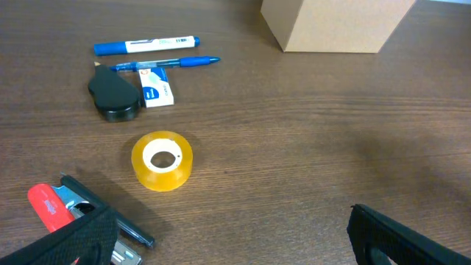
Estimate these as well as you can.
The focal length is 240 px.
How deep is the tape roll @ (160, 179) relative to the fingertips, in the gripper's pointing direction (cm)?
around 9.7 centimeters
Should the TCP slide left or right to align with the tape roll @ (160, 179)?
left
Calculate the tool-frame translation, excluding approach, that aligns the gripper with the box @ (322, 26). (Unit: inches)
right 5.2 inches, up 2.3 inches
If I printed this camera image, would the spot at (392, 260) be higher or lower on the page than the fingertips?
lower
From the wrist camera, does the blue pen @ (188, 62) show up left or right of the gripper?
left
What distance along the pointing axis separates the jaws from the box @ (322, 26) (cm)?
around 32.7 centimeters
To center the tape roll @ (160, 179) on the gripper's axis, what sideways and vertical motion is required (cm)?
left 6.4 centimeters, down 5.4 centimeters
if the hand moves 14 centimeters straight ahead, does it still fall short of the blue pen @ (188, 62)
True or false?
true
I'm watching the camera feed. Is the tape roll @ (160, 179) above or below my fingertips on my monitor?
above
